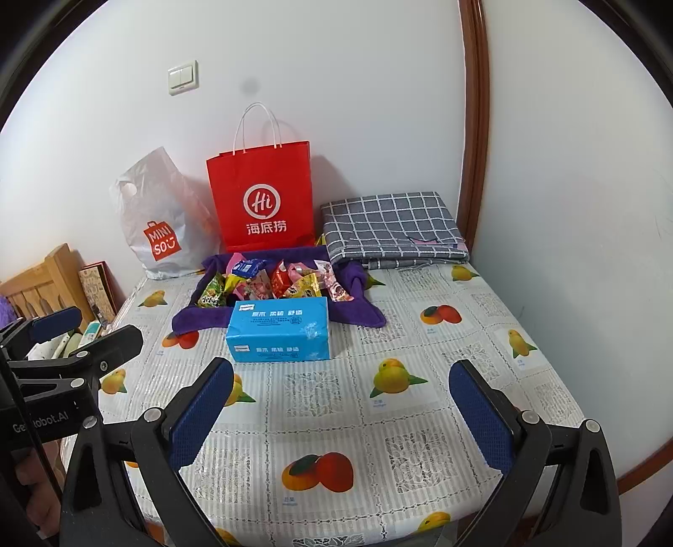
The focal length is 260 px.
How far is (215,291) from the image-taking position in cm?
45.0

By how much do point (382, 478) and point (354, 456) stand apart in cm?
4.5

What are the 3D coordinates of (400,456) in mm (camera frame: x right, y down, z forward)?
(71, 205, 258)

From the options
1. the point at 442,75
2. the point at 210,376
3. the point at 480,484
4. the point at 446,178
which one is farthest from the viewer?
the point at 446,178

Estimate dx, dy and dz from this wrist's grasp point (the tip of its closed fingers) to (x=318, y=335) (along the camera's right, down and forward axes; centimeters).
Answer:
(-3.4, 3.2, 22.8)

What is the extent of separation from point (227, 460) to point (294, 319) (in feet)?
0.731

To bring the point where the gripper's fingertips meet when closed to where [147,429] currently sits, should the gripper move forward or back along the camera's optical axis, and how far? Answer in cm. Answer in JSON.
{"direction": "back", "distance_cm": 7.4}

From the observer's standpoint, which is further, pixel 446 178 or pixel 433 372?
pixel 446 178

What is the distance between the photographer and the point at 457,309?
0.469m

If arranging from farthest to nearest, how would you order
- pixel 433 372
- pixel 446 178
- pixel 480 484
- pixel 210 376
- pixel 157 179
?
pixel 446 178
pixel 157 179
pixel 433 372
pixel 480 484
pixel 210 376

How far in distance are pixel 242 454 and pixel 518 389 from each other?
15.84 inches

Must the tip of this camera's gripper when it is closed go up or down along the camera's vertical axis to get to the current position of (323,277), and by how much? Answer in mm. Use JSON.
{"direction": "up", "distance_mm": 55}

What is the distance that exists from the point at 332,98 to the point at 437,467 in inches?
30.05

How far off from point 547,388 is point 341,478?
34.5 cm

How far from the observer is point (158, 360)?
0.366m

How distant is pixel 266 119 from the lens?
0.538m

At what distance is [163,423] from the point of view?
2.36 inches

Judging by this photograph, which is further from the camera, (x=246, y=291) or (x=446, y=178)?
(x=446, y=178)

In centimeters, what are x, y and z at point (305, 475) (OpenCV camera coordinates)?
(-4.2, 21.9, 24.0)

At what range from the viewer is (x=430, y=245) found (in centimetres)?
59.0

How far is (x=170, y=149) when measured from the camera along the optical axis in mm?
523

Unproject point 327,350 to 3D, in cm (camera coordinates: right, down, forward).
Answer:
(-2.1, 9.4, 37.3)

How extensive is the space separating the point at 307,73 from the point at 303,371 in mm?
668

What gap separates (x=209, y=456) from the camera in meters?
0.246

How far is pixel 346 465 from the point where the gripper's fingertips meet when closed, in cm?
21.2

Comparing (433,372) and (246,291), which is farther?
(246,291)

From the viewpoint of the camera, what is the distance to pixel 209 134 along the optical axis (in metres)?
0.529
